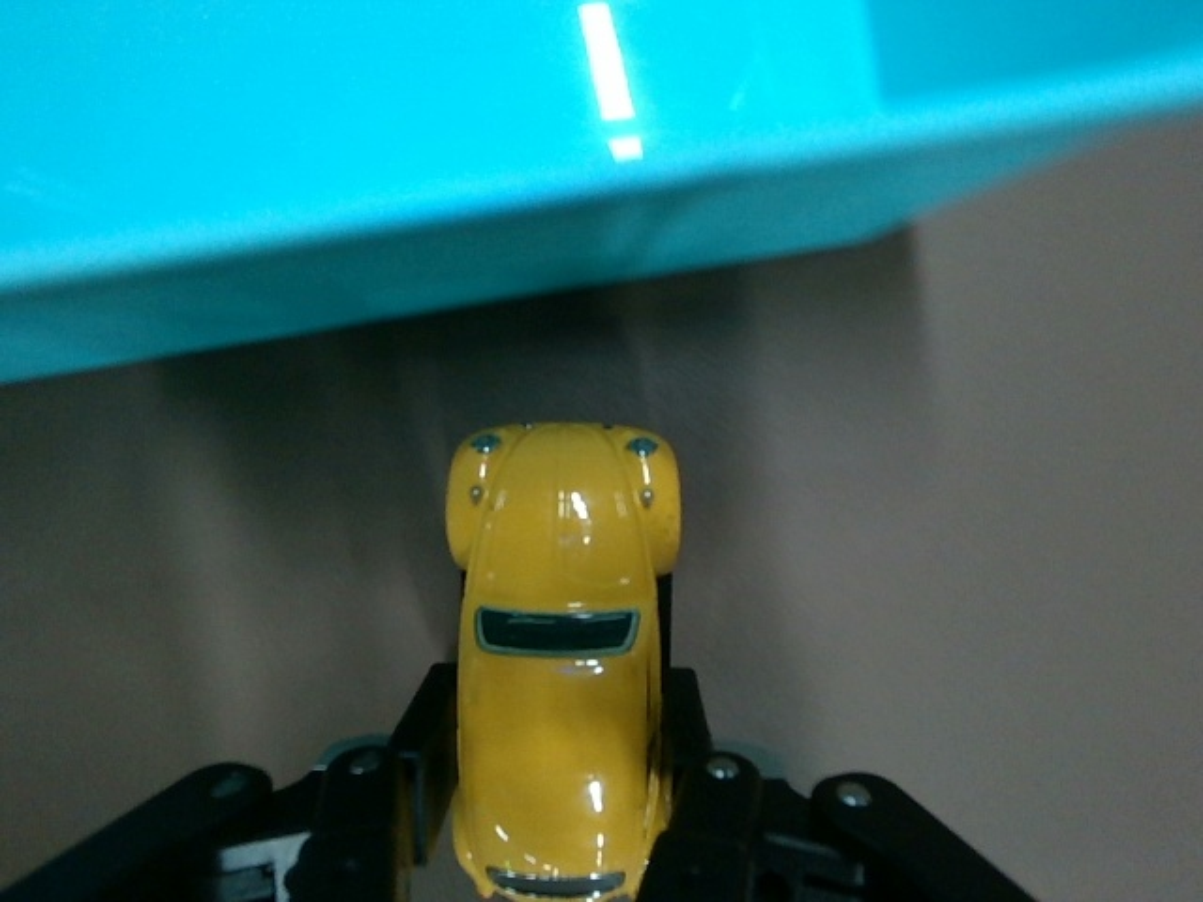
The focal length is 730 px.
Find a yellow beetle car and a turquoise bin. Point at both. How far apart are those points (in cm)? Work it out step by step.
Yellow beetle car: at (561, 508), depth ≈ 13.8 cm
Turquoise bin: at (228, 173), depth ≈ 17.0 cm
Difference in the image plane ≈ 11.1 cm
Depth difference = 17.0 - 13.8 = 3.2 cm
Straight-line distance = sqrt(difference in the image plane^2 + depth difference^2) = sqrt(11.1^2 + 3.2^2) = 11.6 cm
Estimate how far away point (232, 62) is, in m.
0.17
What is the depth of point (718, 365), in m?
0.17
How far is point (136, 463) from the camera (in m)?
0.17
